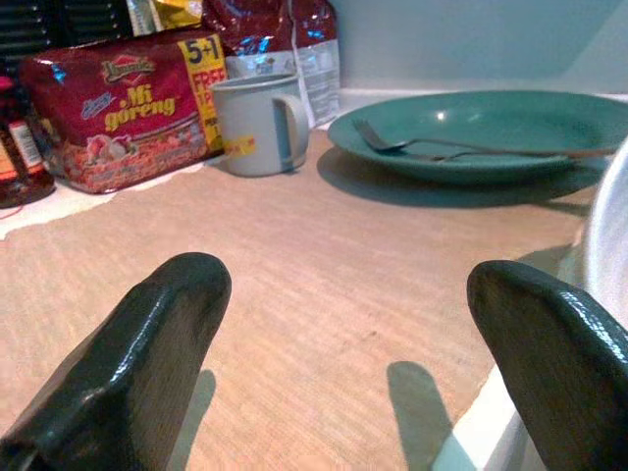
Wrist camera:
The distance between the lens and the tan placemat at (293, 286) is 0.208 meters.
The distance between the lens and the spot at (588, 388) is 0.063 meters.
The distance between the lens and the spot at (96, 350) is 0.062 meters.
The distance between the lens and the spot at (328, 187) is 0.324 meters.
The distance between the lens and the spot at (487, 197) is 0.272 meters.
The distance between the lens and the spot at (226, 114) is 0.348 meters.
